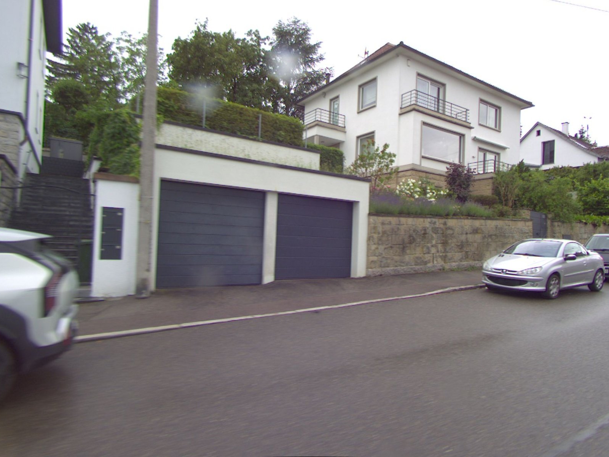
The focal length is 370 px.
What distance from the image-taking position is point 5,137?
37.2ft

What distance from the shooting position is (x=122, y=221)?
7.93 metres

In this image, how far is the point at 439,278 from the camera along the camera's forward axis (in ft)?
34.5

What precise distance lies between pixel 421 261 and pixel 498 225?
4911 millimetres

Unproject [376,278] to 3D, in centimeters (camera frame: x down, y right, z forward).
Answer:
(136, 202, 1049)

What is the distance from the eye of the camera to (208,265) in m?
9.19

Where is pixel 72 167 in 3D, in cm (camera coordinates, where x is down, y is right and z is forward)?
(-376, -1497, 2458)

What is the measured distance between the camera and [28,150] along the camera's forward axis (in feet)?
52.9

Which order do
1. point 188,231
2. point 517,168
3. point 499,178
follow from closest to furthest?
point 188,231 → point 499,178 → point 517,168

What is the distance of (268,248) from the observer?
9920mm

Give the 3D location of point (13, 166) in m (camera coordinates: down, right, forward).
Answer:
(-1.82, -8.92, 11.75)

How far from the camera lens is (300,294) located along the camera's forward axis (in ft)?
26.8

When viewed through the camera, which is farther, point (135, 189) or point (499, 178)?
point (499, 178)

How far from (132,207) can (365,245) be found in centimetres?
654

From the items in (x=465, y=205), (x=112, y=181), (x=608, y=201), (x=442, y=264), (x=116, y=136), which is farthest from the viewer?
(x=608, y=201)

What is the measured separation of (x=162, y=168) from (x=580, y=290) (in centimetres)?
1054

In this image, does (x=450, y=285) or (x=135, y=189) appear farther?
(x=450, y=285)

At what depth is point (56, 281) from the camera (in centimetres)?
360

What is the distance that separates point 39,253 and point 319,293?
5.68m

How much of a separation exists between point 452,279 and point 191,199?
7273 mm

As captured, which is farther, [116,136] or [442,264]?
[442,264]

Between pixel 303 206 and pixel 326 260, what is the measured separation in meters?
1.71

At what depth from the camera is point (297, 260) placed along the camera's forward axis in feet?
34.5
